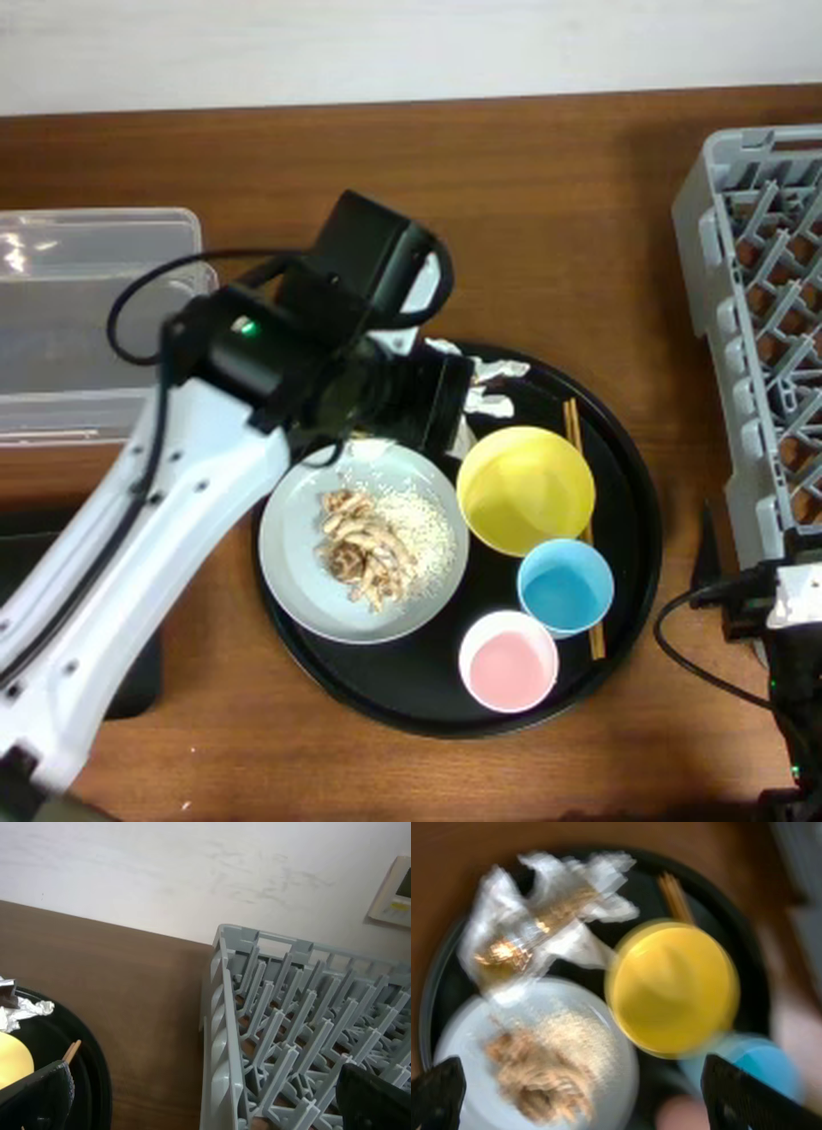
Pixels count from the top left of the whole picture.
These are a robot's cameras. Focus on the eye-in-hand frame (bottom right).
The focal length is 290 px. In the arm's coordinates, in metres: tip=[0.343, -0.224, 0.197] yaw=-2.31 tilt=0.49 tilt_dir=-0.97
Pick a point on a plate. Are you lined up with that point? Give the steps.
Plate: pixel (473, 1054)
Where the gripper would land: (560, 1006)
Error right in the picture ≈ -0.082 m
Error up in the picture ≈ -0.044 m
Picture right, in the arm's axes = (cos(yaw), sin(yaw)) = (cos(-2.31), sin(-2.31)) = (-0.674, -0.739)
Picture up, in the arm's axes = (-sin(yaw), cos(yaw)) = (0.739, -0.674)
Move = error right × picture right + error up × picture up = -0.082 × (-0.674, -0.739) + (-0.044) × (0.739, -0.674) = (0.023, 0.090) m
Target = tip + move = (0.343, -0.224) + (0.023, 0.090) = (0.366, -0.134) m
Distance to move = √(0.023² + 0.090²) = 0.093 m
Lined up (within 0.02 m)? 0.093 ≥ 0.02, so no
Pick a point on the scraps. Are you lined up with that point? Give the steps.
Scraps: pixel (536, 1075)
Where the gripper would land: (560, 1006)
Error right in the picture ≈ -0.023 m
Error up in the picture ≈ -0.064 m
Picture right, in the arm's axes = (cos(yaw), sin(yaw)) = (cos(-2.31), sin(-2.31)) = (-0.674, -0.739)
Picture up, in the arm's axes = (-sin(yaw), cos(yaw)) = (0.739, -0.674)
Move = error right × picture right + error up × picture up = -0.023 × (-0.674, -0.739) + (-0.064) × (0.739, -0.674) = (-0.032, 0.060) m
Target = tip + move = (0.343, -0.224) + (-0.032, 0.060) = (0.311, -0.164) m
Distance to move = √((-0.032)² + 0.060²) = 0.068 m
Lined up (within 0.02 m)? 0.068 ≥ 0.02, so no
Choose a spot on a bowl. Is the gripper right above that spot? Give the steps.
Bowl: pixel (671, 986)
Where the gripper would land: (560, 1006)
Error right in the picture ≈ 0.118 m
Error up in the picture ≈ 0.021 m
Picture right, in the arm's axes = (cos(yaw), sin(yaw)) = (cos(-2.31), sin(-2.31)) = (-0.674, -0.739)
Picture up, in the arm's axes = (-sin(yaw), cos(yaw)) = (0.739, -0.674)
Move = error right × picture right + error up × picture up = 0.118 × (-0.674, -0.739) + 0.021 × (0.739, -0.674) = (-0.064, -0.101) m
Target = tip + move = (0.343, -0.224) + (-0.064, -0.101) = (0.279, -0.325) m
Distance to move = √((-0.064)² + (-0.101)²) = 0.120 m
Lined up (within 0.02 m)? 0.120 ≥ 0.02, so no
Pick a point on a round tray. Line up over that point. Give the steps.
Round tray: pixel (430, 1000)
Where the gripper would land: (560, 1006)
Error right in the picture ≈ -0.121 m
Error up in the picture ≈ 0.006 m
Picture right, in the arm's axes = (cos(yaw), sin(yaw)) = (cos(-2.31), sin(-2.31)) = (-0.674, -0.739)
Picture up, in the arm's axes = (-sin(yaw), cos(yaw)) = (0.739, -0.674)
Move = error right × picture right + error up × picture up = -0.121 × (-0.674, -0.739) + 0.006 × (0.739, -0.674) = (0.086, 0.085) m
Target = tip + move = (0.343, -0.224) + (0.086, 0.085) = (0.429, -0.139) m
Distance to move = √(0.086² + 0.085²) = 0.121 m
Lined up before moving (within 0.02 m)? 0.121 ≥ 0.02, so no
